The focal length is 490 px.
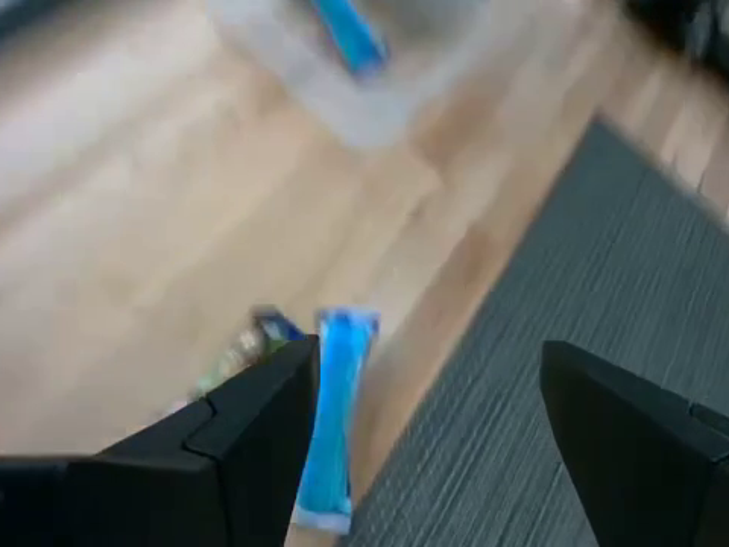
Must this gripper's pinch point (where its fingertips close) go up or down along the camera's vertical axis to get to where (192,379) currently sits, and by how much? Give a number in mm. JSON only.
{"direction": "down", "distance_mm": 47}

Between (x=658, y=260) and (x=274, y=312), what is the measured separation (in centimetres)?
38.0

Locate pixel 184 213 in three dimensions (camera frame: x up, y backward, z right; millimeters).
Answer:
(42, -350, -124)

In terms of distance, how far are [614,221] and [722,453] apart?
0.466m

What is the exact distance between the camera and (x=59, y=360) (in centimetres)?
30.0

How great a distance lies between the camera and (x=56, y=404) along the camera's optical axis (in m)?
0.292

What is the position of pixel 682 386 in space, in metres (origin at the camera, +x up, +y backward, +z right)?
(-0.104, -0.427, 0.291)

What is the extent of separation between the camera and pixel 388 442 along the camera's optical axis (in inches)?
13.29

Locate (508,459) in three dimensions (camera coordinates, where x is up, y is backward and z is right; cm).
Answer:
(-13.9, -35.9, 10.7)

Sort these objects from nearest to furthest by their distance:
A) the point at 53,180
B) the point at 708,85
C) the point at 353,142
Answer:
the point at 53,180
the point at 353,142
the point at 708,85

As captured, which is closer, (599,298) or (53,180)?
(53,180)

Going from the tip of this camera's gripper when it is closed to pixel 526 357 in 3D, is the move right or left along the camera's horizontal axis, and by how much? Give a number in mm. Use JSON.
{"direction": "right", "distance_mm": 114}

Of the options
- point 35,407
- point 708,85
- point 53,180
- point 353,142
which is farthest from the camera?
point 708,85

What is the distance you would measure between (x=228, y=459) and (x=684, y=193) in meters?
0.594

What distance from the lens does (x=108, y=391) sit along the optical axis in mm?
302

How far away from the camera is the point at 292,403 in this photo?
0.278 ft

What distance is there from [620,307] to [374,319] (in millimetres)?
241

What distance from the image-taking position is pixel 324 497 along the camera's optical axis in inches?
12.17

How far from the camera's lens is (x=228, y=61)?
39.9 centimetres

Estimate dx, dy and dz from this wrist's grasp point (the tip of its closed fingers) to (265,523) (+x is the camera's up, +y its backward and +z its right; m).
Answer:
(-0.018, 0.033, -0.033)

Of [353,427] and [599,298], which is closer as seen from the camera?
[353,427]

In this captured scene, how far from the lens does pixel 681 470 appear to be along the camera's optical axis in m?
0.060

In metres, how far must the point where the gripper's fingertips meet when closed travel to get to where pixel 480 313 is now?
0.293

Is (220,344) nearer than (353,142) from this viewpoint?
Yes

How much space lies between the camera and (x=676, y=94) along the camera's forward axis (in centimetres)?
57.1

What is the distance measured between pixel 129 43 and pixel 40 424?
0.274 meters

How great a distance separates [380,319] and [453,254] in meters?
0.087
